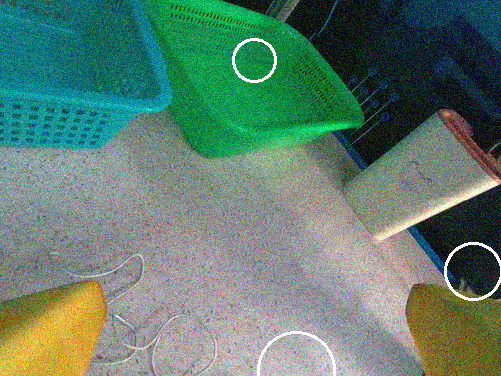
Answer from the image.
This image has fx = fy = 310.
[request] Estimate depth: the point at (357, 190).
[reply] 537 mm
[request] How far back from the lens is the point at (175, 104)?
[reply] 397 mm
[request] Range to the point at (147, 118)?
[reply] 396 mm
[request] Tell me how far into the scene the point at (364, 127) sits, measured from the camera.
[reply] 689 mm
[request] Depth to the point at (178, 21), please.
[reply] 452 mm
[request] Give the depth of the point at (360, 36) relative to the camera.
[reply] 649 mm
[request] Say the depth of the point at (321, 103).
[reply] 614 mm
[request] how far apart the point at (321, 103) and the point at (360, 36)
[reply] 185 mm
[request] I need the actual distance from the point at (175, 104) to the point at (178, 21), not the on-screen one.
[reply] 150 mm
